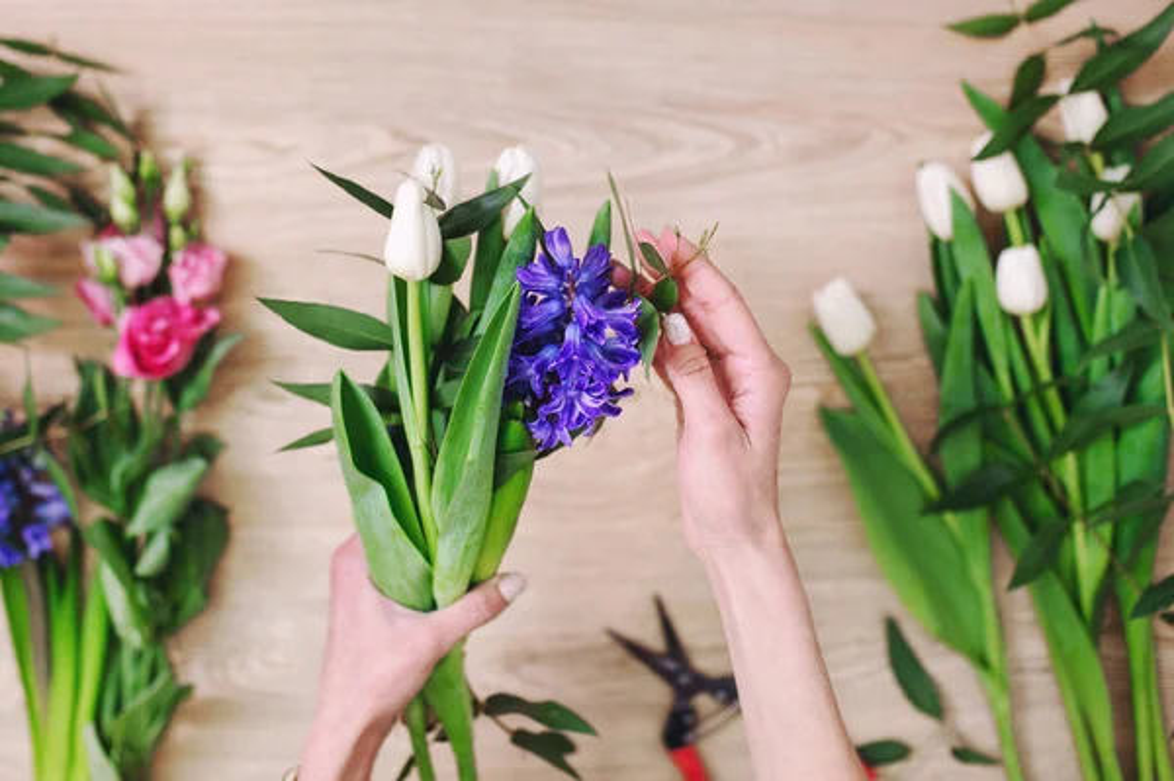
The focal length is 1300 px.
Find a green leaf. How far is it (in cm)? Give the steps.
Location: (472, 455)
Endpoints: (441, 603), (515, 282)
Apparent span = √((515 - 441)² + (603 - 282)²) = 329 px
True span ≈ 16.4 cm
Distance from the camera = focal length × true span / apparent span = 1300 × 16.4 / 329 = 64.8 cm
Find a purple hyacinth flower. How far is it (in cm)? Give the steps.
Location: (572, 341)
Endpoints: (566, 231), (566, 445)
Apparent span = 445 - 231 = 214 px
True span ≈ 10.2 cm
Distance from the camera = focal length × true span / apparent span = 1300 × 10.2 / 214 = 62.0 cm
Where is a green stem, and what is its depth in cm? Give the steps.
Location: (421, 413)
Endpoints: (413, 282), (431, 558)
Apparent span = √((431 - 413)² + (558 - 282)²) = 277 px
True span ≈ 14.0 cm
Distance from the camera = focal length × true span / apparent span = 1300 × 14.0 / 277 = 65.7 cm
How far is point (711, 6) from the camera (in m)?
0.96
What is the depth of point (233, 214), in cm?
92.9
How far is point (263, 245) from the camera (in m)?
0.93
